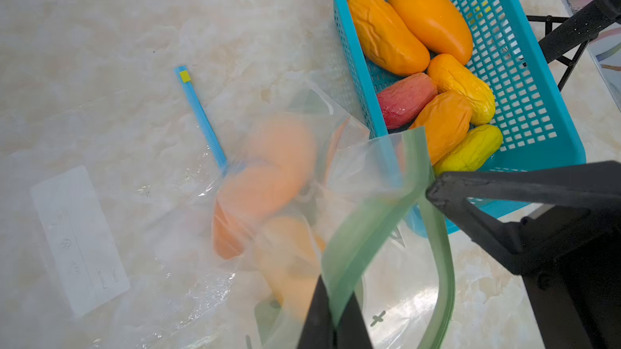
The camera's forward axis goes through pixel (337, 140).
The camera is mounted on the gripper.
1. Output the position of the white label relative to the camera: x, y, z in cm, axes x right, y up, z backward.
(-25.2, -13.1, -27.9)
